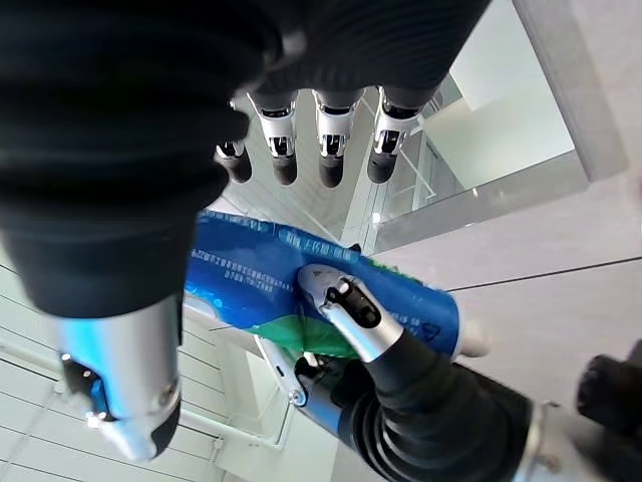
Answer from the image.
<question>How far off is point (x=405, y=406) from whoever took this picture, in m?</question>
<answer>0.141 metres.</answer>
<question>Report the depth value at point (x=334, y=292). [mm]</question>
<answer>144 millimetres.</answer>
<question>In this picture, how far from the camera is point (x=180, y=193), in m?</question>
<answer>0.061 metres.</answer>
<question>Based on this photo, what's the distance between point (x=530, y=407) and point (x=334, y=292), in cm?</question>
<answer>11.0 centimetres.</answer>
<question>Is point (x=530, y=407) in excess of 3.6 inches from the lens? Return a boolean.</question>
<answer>True</answer>
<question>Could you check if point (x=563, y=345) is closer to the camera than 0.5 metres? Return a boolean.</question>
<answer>False</answer>
